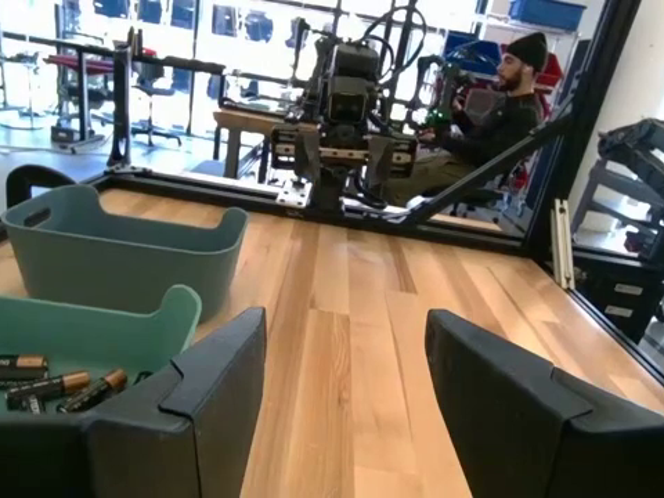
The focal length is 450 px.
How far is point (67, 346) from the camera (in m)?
0.328
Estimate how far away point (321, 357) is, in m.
0.401
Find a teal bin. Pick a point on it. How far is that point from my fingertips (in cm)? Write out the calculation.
Where the fingertips would meet: at (350, 332), depth ≈ 11.0 cm
Teal bin: at (101, 260), depth ≈ 37.4 cm
Ahead = object depth - fingertip depth = 37.4 - 11.0 = 26.4 cm
Right of the fingertips ≈ -18.4 cm
Down from the fingertips ≈ -1.4 cm
Straight-line distance = sqrt(ahead^2 + right^2 + down^2) = sqrt(26.4^2 + (-18.4)^2 + (-1.4)^2) = 32.2 cm
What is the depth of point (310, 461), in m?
0.293
